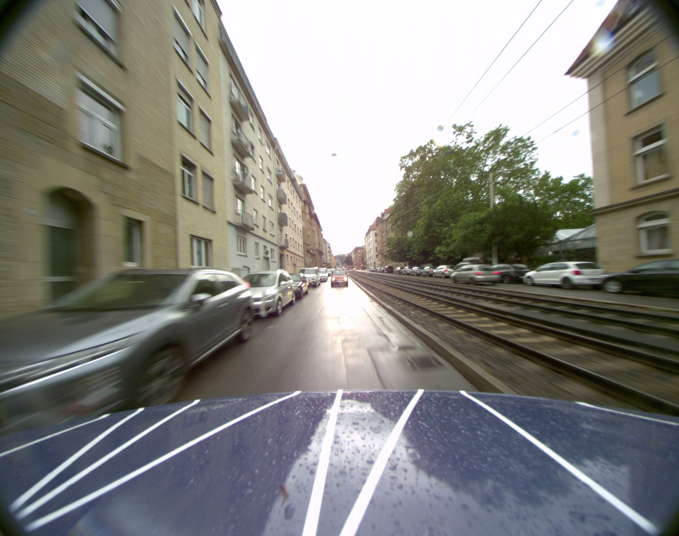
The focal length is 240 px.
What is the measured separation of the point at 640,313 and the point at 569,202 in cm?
5410

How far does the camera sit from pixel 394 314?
28.7 ft

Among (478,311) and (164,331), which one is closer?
(164,331)

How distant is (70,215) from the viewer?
21.2ft

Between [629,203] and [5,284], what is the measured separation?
2482 cm

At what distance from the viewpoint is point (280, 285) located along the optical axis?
874 cm

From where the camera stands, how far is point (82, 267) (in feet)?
21.4

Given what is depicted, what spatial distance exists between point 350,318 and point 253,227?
13.6 meters

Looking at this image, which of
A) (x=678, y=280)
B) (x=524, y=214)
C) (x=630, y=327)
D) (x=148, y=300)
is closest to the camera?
(x=148, y=300)

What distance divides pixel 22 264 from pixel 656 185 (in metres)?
24.3

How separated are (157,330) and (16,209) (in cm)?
550

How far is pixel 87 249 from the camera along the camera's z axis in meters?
6.54

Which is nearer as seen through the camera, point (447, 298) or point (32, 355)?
point (32, 355)

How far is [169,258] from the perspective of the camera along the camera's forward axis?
938 cm

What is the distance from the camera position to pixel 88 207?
645 cm

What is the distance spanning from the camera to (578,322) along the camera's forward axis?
23.1 ft

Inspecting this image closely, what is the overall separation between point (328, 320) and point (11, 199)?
25.0ft

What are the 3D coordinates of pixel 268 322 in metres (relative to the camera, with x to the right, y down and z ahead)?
(-2.32, 1.69, 7.70)

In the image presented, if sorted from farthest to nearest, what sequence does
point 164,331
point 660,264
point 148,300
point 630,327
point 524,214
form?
point 524,214
point 660,264
point 630,327
point 148,300
point 164,331

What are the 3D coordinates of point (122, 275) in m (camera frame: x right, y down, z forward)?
(-6.75, 0.17, 7.37)

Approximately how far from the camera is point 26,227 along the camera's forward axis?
5.12 m

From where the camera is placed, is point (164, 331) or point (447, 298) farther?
point (447, 298)

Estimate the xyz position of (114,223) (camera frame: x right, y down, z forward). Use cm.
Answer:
(-678, -141, 715)
